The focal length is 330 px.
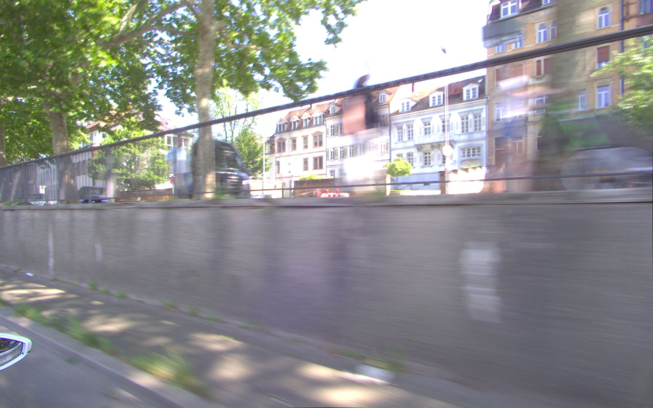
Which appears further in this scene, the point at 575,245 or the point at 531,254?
the point at 531,254

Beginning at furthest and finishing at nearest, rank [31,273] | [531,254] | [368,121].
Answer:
[31,273], [368,121], [531,254]

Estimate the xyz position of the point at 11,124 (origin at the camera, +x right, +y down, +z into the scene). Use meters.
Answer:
(-18.54, -4.84, 19.64)

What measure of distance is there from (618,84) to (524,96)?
564 mm

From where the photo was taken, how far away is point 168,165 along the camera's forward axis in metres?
5.98

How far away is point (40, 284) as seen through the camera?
20.1ft

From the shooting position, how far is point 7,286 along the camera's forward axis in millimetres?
6149

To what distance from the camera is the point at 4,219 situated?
8401 millimetres

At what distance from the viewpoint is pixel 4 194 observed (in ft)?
29.1

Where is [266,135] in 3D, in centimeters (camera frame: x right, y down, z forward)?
(-69, -82, 384)

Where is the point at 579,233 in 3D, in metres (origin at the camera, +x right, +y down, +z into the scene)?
(1.66, 0.15, 2.20)

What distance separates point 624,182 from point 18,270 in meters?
10.6

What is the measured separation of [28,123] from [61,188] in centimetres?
1770

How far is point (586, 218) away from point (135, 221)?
5440 mm

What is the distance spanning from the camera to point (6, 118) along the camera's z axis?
19.8 meters

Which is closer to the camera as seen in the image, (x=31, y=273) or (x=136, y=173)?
(x=136, y=173)

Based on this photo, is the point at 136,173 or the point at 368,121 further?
the point at 136,173

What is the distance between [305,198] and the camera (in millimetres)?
3824

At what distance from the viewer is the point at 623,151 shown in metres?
2.77

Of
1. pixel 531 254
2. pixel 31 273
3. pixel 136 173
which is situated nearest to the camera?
pixel 531 254

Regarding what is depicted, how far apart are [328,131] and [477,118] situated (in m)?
1.45

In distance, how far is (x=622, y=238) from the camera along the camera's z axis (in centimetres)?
209

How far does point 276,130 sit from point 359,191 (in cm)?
115
